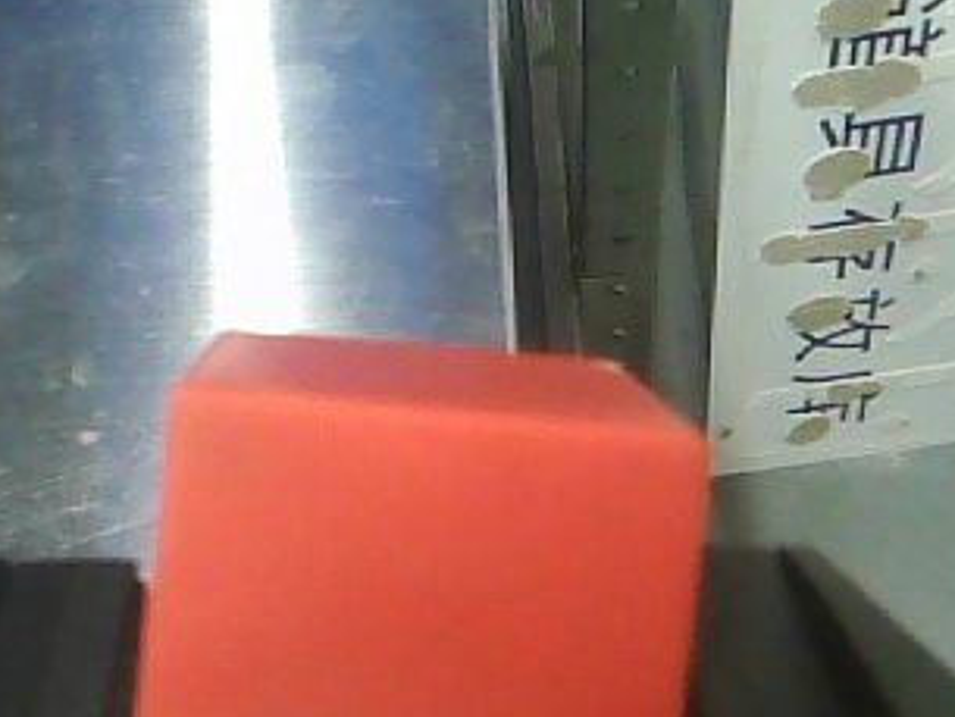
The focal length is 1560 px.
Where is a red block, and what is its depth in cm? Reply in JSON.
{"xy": [421, 621], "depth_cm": 9.0}
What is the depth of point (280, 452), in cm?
9.0
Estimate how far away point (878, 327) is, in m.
1.05
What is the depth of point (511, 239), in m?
0.36
